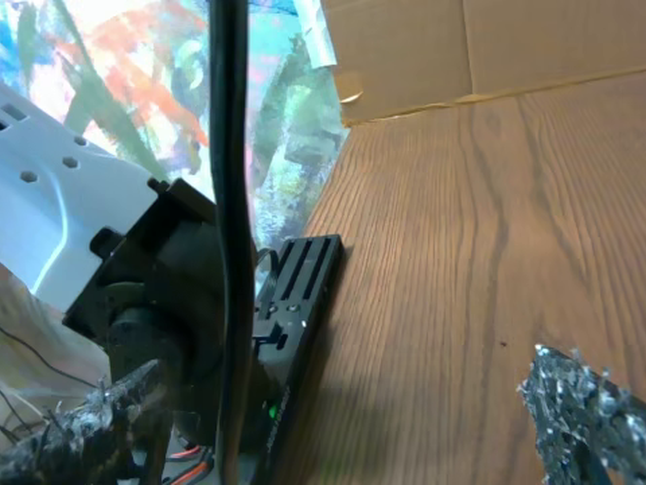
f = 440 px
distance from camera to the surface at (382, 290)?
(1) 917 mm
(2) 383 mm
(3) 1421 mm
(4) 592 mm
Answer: (2)
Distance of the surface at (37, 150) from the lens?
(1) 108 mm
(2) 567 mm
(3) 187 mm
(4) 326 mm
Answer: (3)
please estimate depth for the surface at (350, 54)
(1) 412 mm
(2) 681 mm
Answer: (2)
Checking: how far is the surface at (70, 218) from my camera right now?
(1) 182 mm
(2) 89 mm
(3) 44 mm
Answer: (1)
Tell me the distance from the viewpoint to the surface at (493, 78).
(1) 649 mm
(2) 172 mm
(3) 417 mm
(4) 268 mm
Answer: (1)
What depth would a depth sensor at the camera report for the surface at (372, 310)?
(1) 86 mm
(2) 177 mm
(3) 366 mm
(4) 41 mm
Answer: (3)
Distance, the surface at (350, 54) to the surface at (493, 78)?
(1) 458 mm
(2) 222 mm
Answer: (2)
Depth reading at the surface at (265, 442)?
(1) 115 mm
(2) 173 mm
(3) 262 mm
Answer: (3)
